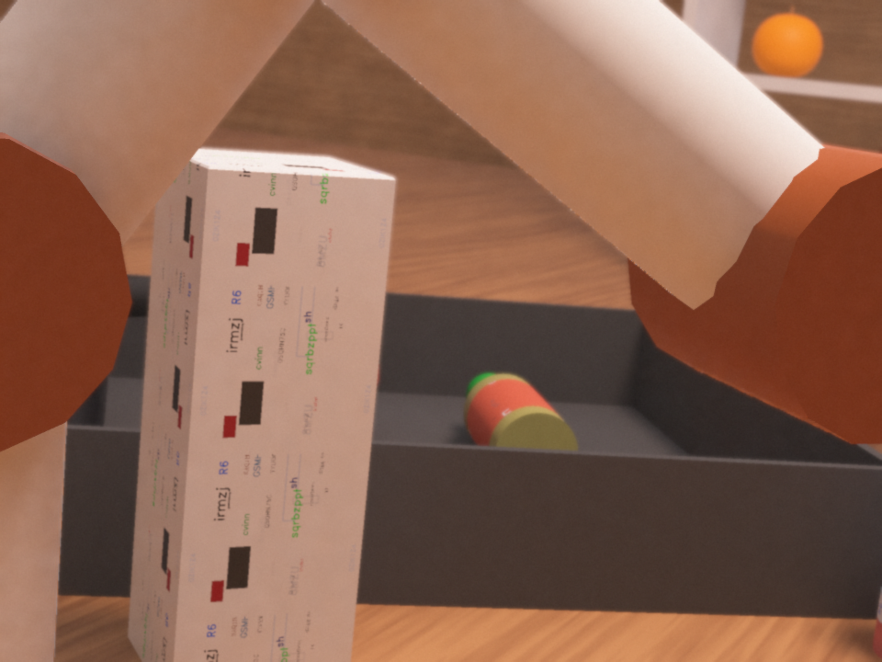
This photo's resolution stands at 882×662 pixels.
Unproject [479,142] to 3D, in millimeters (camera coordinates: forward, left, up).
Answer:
(3317, -86, 426)

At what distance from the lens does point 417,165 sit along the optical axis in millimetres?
3094

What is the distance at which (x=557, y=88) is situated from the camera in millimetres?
407

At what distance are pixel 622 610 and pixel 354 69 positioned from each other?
112.89 inches

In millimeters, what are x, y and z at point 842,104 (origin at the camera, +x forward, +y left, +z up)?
(2942, -804, 453)

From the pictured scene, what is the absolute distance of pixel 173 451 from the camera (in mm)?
540

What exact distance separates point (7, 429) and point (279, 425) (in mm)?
165

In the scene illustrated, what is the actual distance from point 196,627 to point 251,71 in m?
0.224

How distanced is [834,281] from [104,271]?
0.197 meters

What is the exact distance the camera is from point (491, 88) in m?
0.411

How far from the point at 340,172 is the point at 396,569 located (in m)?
0.211

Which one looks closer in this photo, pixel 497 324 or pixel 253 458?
pixel 253 458

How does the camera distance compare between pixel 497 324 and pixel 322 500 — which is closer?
pixel 322 500

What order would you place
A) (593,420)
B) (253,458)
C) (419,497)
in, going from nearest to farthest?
(253,458) → (419,497) → (593,420)

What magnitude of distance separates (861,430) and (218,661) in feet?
0.838

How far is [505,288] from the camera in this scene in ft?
5.245

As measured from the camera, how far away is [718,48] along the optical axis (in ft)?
5.883

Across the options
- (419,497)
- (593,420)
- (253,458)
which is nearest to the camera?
(253,458)

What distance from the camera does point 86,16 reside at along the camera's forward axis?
0.381 meters

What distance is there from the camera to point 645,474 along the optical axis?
2.210 ft

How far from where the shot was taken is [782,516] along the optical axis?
2.263 feet

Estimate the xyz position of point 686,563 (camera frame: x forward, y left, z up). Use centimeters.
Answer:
(68.6, -11.5, -10.8)

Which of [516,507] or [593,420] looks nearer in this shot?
[516,507]
